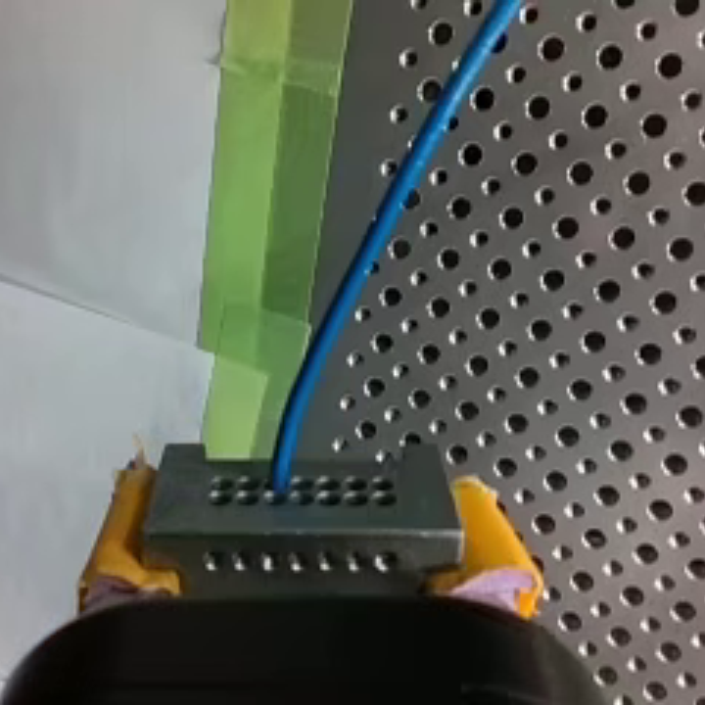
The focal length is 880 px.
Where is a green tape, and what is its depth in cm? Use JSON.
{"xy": [283, 57], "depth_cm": 34.8}
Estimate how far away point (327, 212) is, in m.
0.36
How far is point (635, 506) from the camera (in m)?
0.35
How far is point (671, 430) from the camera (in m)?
0.34
